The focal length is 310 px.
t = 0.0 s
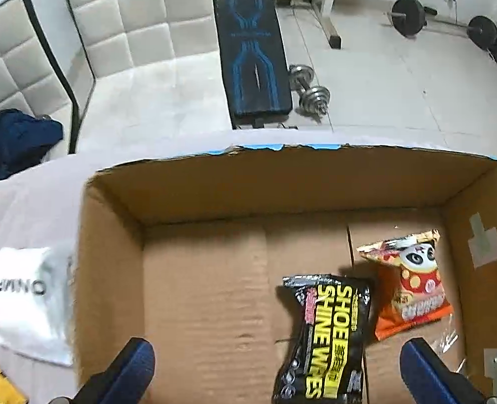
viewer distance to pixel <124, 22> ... 73 cm
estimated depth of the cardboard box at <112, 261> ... 22 cm
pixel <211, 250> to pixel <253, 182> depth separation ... 5 cm
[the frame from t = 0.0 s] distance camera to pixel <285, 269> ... 28 cm
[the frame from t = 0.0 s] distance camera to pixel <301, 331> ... 24 cm
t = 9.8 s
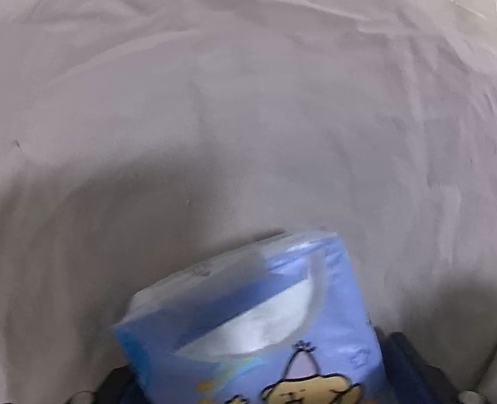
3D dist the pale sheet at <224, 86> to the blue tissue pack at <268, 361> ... 9 cm
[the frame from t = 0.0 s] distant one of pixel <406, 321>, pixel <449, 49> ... Pixel <449, 49>
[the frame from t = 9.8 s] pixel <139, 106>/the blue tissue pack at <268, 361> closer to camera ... The blue tissue pack at <268, 361>
